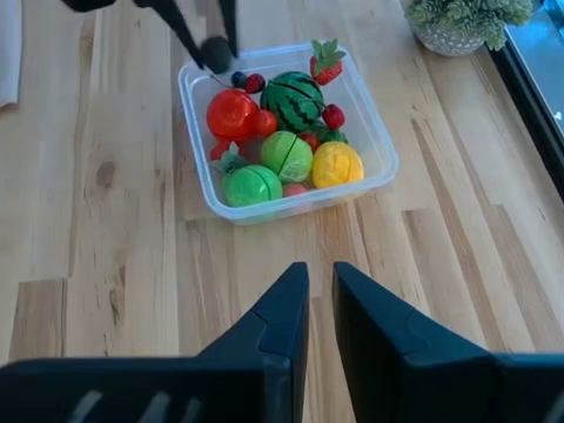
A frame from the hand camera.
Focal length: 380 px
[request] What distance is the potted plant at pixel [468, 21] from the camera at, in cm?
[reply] 43.3 centimetres
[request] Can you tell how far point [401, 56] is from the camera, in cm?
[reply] 51.3 centimetres
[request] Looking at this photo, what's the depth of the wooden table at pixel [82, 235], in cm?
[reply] 36.6 centimetres
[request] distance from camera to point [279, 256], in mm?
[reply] 372 millimetres
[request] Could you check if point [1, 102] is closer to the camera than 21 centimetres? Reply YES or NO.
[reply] NO
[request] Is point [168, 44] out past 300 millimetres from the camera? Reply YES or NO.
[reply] YES
